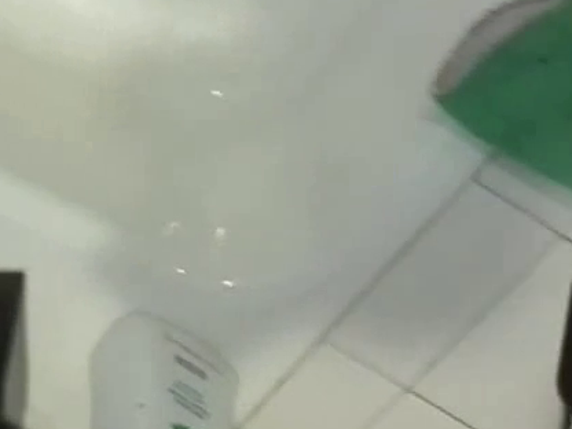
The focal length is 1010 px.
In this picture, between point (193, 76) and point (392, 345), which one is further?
point (193, 76)

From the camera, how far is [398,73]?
577 mm

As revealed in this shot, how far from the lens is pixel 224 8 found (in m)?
0.642

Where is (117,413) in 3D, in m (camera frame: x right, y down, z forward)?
(-0.077, 0.091, 0.457)

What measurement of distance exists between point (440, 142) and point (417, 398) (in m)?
0.137

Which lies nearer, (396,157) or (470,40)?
(470,40)

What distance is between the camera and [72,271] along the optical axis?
19.62 inches

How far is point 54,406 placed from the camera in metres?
0.530

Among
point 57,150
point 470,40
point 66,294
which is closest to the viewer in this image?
point 470,40

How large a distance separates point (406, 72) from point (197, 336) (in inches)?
7.30

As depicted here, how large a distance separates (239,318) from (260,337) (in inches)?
0.60

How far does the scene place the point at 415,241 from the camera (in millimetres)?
510

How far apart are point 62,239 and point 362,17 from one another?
0.776 ft

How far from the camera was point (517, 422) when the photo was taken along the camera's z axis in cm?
55.9

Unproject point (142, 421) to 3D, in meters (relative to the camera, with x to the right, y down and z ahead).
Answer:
(-0.064, 0.092, 0.444)

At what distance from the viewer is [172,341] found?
1.651 ft

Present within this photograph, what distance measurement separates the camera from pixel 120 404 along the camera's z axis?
46.1cm

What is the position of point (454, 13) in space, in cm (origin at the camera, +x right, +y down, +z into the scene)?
(8.7, -10.7, 55.7)

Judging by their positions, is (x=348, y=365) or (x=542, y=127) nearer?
(x=542, y=127)

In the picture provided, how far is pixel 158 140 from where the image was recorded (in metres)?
0.618

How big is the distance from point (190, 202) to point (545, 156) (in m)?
0.196

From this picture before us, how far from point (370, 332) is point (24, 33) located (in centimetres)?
28.5

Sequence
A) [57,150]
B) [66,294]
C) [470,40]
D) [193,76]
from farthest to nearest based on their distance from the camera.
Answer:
[193,76] → [57,150] → [66,294] → [470,40]
